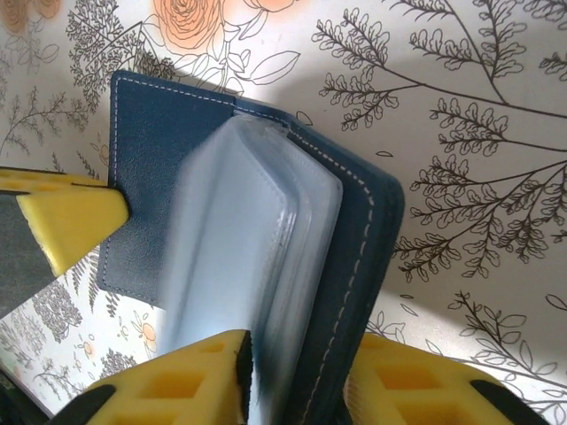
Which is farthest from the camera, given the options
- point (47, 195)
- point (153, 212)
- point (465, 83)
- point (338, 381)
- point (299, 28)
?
point (153, 212)

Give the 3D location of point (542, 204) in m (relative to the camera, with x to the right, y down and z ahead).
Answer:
(0.063, -0.002, 0.084)

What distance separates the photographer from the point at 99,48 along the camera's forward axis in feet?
0.540

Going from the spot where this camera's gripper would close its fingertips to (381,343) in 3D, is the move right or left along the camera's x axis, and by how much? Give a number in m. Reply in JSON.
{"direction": "right", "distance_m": 0.020}

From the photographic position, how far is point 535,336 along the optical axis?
9.0 cm

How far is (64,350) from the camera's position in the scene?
25.9 centimetres

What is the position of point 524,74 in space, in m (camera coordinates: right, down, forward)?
(0.056, -0.033, 0.081)

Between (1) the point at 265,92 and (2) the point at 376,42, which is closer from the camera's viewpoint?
(2) the point at 376,42

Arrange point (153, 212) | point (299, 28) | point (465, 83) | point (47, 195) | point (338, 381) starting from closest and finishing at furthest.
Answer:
point (338, 381) < point (465, 83) < point (299, 28) < point (47, 195) < point (153, 212)

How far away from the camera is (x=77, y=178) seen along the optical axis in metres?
0.166

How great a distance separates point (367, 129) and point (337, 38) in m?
0.029

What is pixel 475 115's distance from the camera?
88mm

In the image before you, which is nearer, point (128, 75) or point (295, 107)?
point (295, 107)

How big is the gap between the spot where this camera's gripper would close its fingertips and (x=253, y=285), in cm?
1.9

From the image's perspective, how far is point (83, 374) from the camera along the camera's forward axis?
248 mm

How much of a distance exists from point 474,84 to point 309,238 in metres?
0.059

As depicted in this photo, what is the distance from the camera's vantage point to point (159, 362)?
72 mm

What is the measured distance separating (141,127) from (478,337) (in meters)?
0.142

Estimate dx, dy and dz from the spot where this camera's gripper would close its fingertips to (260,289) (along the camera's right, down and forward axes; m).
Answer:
(-0.008, -0.015, -0.003)

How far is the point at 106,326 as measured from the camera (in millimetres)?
215

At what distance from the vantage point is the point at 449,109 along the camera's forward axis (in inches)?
3.57

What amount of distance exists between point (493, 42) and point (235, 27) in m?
0.082

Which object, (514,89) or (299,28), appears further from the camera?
(299,28)

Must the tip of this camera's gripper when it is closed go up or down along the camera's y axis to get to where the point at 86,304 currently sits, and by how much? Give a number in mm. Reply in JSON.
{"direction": "down", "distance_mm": 25}

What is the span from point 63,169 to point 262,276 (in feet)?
0.584

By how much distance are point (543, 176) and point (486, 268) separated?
0.027 metres

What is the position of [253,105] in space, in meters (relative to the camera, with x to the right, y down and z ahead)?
(-0.011, -0.038, 0.122)
